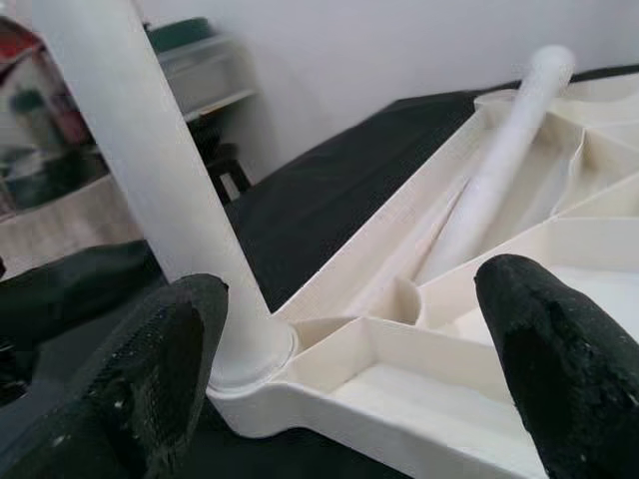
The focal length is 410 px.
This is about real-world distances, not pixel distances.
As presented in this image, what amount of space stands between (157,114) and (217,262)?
7.0 cm

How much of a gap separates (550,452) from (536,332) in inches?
0.83

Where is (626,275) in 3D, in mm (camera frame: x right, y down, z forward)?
(169, 23, 221)

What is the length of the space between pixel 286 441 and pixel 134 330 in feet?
0.52

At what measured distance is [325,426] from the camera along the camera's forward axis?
0.633 ft

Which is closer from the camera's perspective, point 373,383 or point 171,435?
point 171,435

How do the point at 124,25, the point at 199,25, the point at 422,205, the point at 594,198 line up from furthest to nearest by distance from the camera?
the point at 199,25 → the point at 422,205 → the point at 594,198 → the point at 124,25

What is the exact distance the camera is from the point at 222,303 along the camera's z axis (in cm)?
9.4

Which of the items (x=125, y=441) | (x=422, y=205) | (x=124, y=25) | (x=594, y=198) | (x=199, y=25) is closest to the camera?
(x=125, y=441)

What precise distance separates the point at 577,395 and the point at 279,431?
0.18 metres

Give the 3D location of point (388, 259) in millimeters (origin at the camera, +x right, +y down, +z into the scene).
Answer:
(52, 19, 307)

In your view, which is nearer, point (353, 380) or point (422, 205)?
point (353, 380)

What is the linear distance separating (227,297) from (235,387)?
131mm

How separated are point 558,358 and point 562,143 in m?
0.36

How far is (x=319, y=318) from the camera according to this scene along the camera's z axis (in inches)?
10.02

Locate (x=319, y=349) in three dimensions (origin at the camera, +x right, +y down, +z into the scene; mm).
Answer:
(0, 62, 219)

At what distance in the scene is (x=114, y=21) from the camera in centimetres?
15.7

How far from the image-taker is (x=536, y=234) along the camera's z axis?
0.24 meters

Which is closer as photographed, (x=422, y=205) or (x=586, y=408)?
(x=586, y=408)

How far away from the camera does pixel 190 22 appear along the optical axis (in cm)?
85.1

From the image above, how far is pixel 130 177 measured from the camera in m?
0.17

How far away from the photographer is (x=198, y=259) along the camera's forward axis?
7.30 inches

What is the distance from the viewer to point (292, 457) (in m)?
0.19
